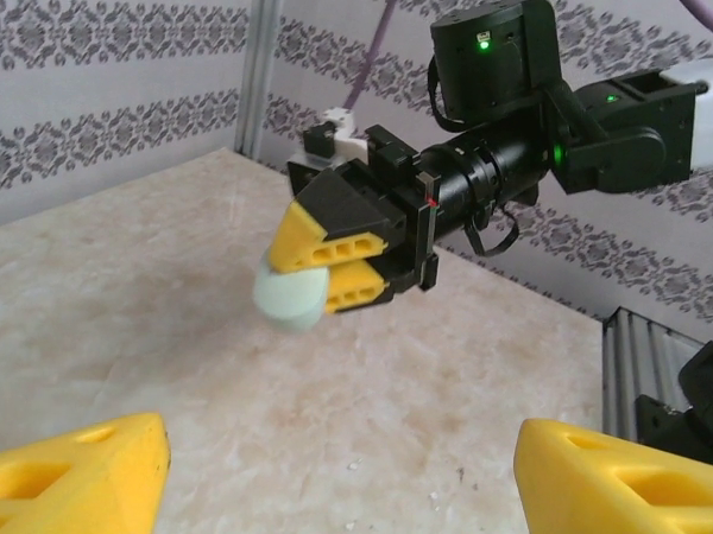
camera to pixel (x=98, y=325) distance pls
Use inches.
17.7 in.
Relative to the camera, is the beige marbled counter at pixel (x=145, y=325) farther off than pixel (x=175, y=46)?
No.
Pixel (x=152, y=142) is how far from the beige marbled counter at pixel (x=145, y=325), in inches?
14.4 in.
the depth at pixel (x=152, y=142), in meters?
0.711 m.
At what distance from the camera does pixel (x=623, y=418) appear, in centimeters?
54.6 cm.
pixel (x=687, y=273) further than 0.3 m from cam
Yes.
